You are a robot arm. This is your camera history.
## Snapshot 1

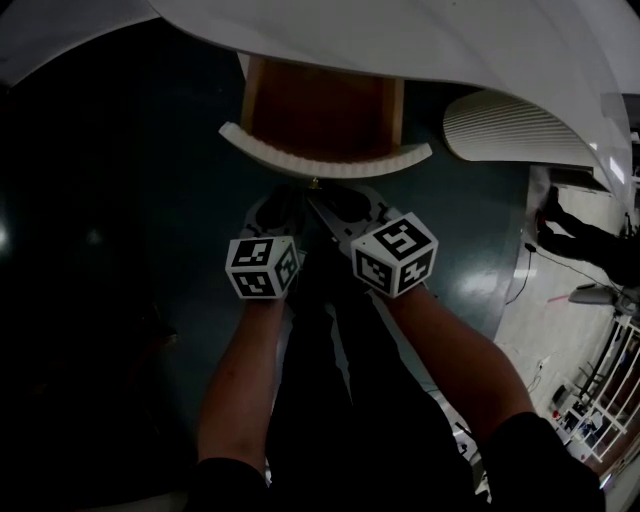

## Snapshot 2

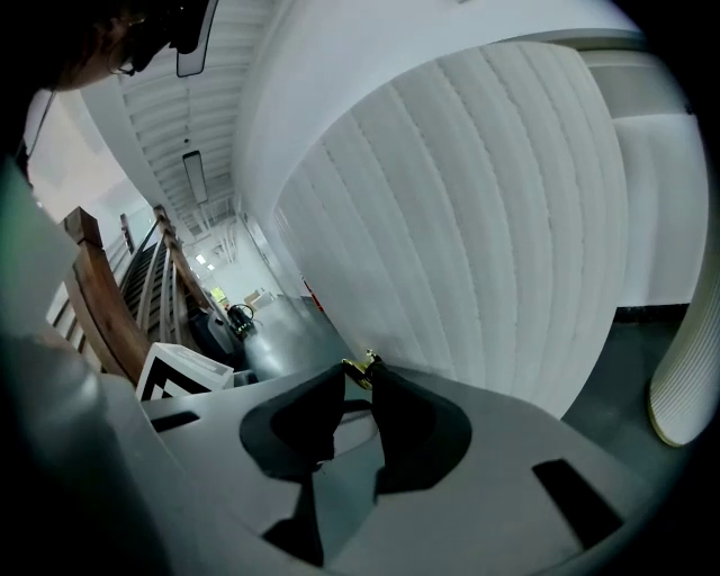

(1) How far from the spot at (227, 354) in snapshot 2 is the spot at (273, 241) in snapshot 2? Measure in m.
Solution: About 1.67 m.
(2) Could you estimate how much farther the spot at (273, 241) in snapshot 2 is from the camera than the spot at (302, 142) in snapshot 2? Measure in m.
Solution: About 1.42 m.
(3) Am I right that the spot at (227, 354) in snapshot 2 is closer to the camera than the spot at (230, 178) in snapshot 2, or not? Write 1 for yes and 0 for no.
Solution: 1
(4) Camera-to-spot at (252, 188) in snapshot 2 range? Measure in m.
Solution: About 1.90 m.
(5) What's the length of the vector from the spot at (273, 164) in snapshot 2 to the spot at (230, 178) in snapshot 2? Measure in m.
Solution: About 2.21 m.
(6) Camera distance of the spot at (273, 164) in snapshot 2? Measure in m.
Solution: About 1.29 m.
